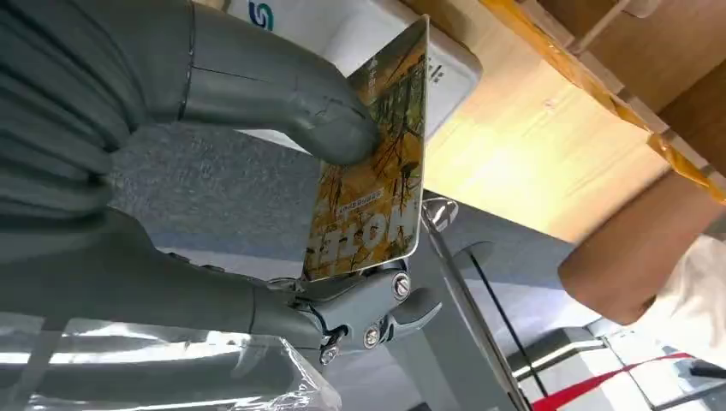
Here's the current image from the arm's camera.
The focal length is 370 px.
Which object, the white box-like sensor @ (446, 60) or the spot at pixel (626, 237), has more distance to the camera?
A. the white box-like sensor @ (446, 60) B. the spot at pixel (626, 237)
B
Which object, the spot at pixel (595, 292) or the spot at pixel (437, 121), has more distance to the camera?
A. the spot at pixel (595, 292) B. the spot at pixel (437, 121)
A
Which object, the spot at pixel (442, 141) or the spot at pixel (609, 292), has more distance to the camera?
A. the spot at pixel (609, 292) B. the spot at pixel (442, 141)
A
